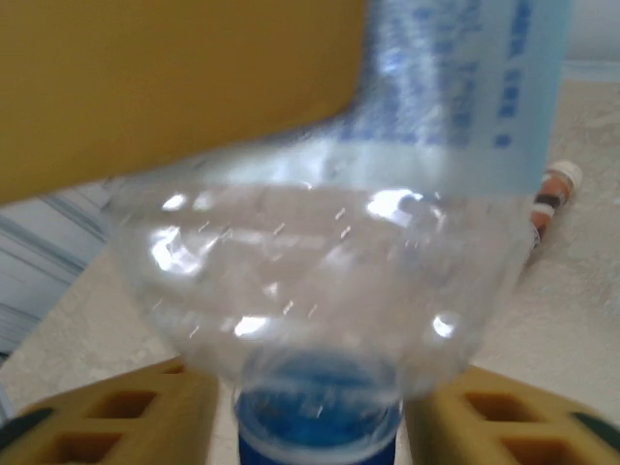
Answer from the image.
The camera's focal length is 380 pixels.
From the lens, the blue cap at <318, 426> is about 4.3 centimeters away.
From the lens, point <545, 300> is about 33.2 centimeters away.
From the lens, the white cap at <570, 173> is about 35.4 centimeters away.
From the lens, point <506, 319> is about 33.7 centimeters away.
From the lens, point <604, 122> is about 40.3 centimeters away.
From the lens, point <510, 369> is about 31.4 centimeters away.
